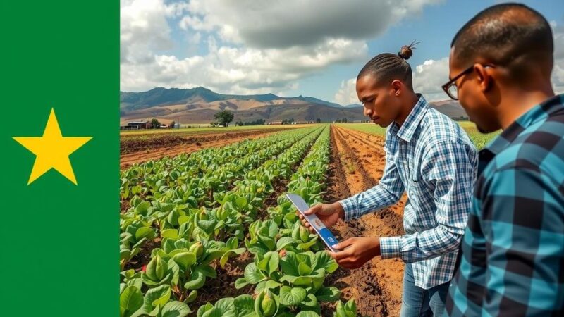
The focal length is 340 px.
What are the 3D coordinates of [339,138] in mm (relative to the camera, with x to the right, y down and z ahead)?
(5868, -2052, 34625)

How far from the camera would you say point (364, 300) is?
11.8ft

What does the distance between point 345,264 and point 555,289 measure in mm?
1075

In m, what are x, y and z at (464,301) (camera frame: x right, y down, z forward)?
(0.57, 0.45, 1.06)

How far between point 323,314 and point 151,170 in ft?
26.9

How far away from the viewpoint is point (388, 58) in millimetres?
1994

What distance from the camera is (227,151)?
14.7m

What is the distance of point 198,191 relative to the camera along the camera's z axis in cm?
657

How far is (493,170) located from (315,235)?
3136mm

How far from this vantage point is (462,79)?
1087 millimetres

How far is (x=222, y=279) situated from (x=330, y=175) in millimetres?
7458

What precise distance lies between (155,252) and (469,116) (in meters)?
3.25

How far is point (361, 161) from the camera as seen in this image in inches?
592

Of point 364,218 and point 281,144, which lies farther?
point 281,144

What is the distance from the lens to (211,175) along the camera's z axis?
8367 mm

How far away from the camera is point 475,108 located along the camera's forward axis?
107 cm

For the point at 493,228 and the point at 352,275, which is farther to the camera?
the point at 352,275

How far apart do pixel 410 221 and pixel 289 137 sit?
2553 centimetres

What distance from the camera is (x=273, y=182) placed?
8688 millimetres

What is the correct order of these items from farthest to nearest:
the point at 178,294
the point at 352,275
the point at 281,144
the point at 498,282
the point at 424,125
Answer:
1. the point at 281,144
2. the point at 352,275
3. the point at 178,294
4. the point at 424,125
5. the point at 498,282

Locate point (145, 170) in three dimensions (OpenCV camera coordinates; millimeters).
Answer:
(-3867, 330, 9609)

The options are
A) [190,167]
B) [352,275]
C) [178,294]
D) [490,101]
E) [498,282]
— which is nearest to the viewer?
[498,282]

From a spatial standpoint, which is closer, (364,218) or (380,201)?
(380,201)
